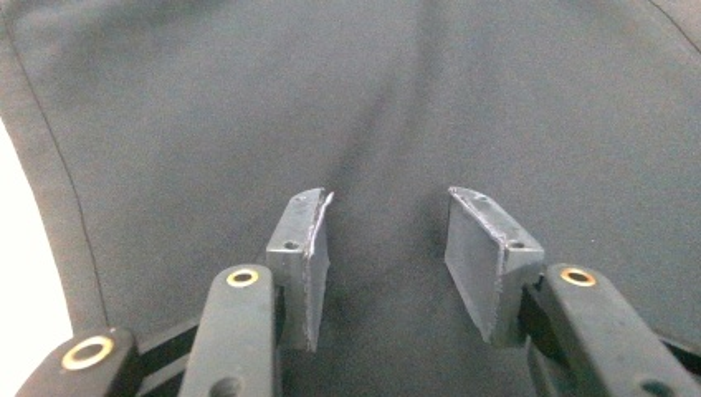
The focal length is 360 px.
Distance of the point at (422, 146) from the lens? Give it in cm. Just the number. 13.7
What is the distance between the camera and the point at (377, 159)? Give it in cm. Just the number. 13.3
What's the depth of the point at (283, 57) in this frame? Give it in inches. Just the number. 6.4
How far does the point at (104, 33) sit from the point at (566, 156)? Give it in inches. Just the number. 8.3
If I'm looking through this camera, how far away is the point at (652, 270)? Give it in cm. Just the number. 11.1
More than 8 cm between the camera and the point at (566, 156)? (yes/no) Yes
